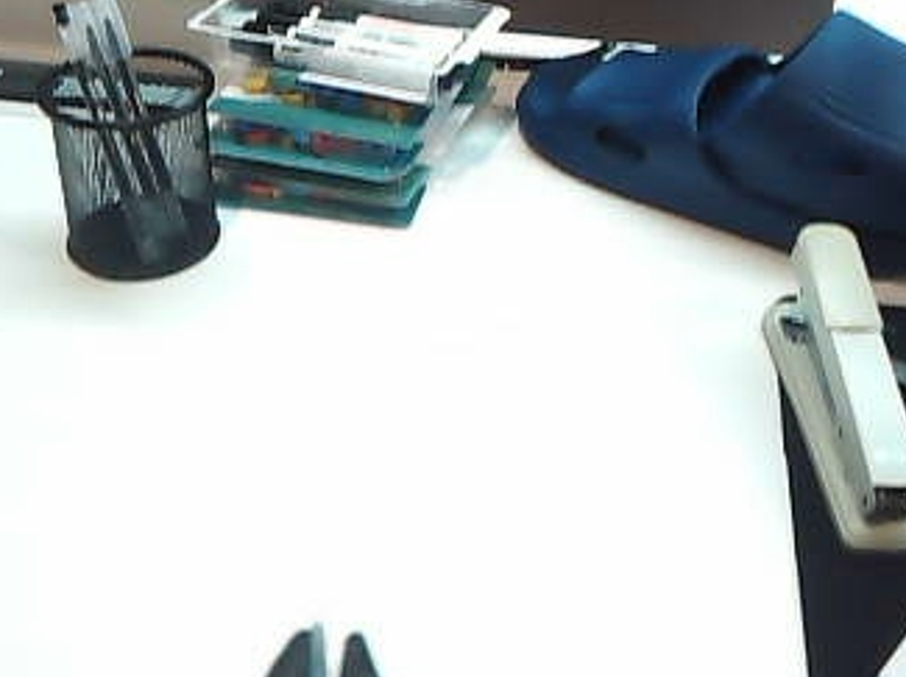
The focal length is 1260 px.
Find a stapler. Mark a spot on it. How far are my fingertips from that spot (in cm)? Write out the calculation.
Where the fingertips would meet: pixel (326, 664), depth ~ 9.6 cm
Stapler: pixel (823, 330), depth ~ 56.5 cm
Ahead = object depth - fingertip depth = 56.5 - 9.6 = 46.9 cm
Right of the fingertips ~ 17.7 cm
Down from the fingertips ~ 3.4 cm
Distance = sqrt(ahead**2 + right**2 + down**2) = sqrt(46.9**2 + 17.7**2 + 3.4**2) = 50.2 cm
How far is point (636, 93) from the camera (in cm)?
74.8
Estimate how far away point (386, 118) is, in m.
0.74
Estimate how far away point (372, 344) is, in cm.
63.3
